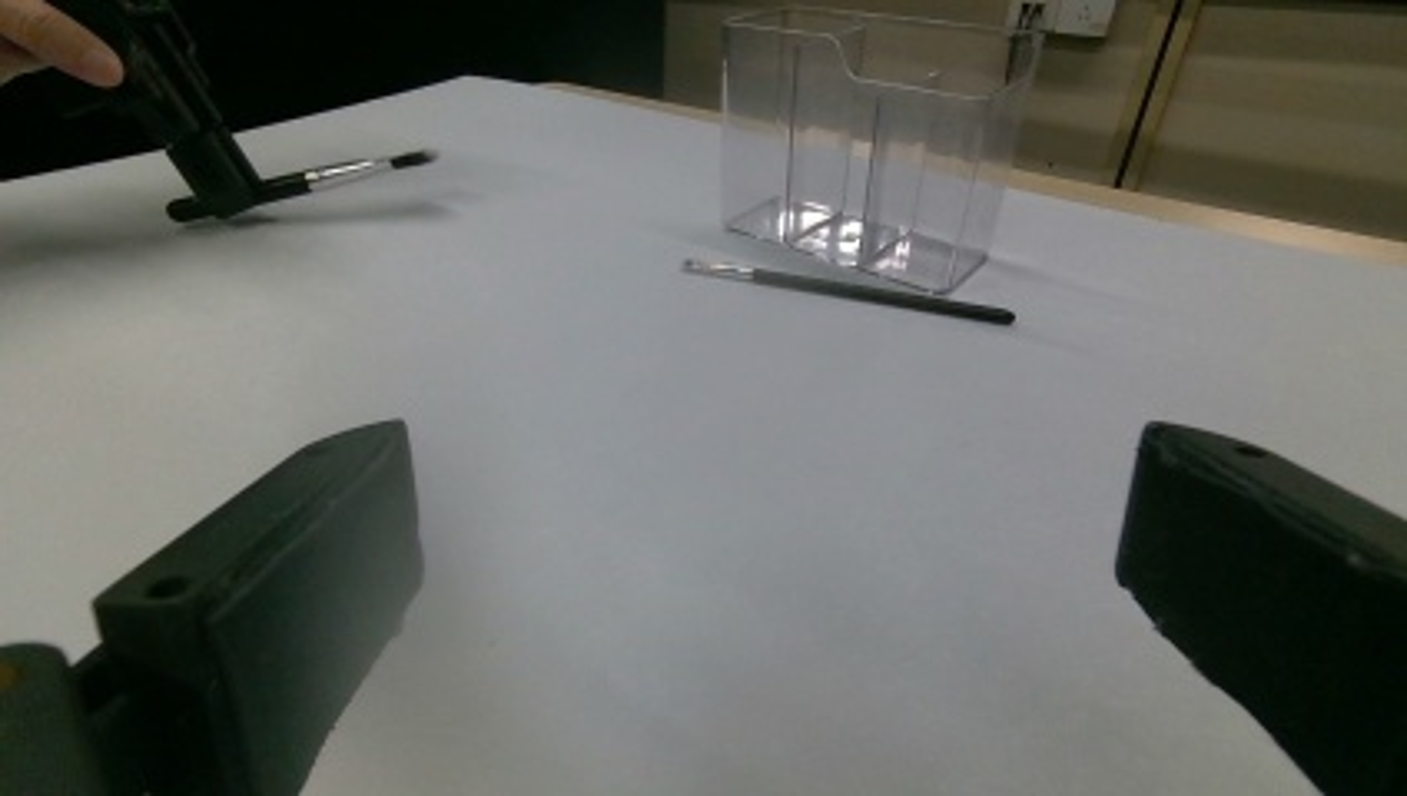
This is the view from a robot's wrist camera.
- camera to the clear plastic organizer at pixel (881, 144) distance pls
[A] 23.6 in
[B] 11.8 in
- [B]
